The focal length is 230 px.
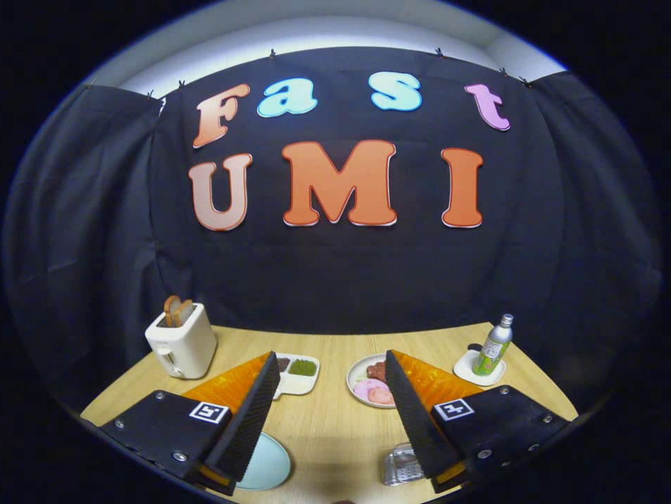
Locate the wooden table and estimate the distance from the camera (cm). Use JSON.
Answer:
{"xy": [333, 427], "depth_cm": 32.2}

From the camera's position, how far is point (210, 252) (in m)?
0.826

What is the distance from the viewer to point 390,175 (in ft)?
2.208

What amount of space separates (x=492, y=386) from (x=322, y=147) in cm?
92.1

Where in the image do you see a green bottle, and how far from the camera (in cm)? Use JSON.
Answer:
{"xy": [494, 346], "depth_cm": 37.9}

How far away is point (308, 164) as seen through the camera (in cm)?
69.4

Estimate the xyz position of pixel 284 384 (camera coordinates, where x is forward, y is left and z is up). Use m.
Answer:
(0.446, 0.119, -0.356)

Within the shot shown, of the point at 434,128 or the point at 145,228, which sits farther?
the point at 145,228

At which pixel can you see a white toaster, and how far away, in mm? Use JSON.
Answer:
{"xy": [182, 343], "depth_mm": 399}

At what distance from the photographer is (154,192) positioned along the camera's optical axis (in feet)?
2.590

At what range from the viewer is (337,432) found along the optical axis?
0.305 meters

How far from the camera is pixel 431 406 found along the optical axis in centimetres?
7.0

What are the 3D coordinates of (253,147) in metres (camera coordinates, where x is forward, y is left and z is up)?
(0.705, 0.290, 0.433)

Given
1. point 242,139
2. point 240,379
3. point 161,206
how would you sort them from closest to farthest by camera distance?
1. point 240,379
2. point 242,139
3. point 161,206

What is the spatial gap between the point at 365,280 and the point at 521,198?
70.0cm

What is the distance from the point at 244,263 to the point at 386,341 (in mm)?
594

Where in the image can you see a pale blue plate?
[265,465]

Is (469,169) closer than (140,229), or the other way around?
(469,169)

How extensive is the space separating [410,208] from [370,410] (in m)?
0.649

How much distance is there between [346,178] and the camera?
2.263ft

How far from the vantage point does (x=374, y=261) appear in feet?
2.432

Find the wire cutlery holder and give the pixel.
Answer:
(400, 465)
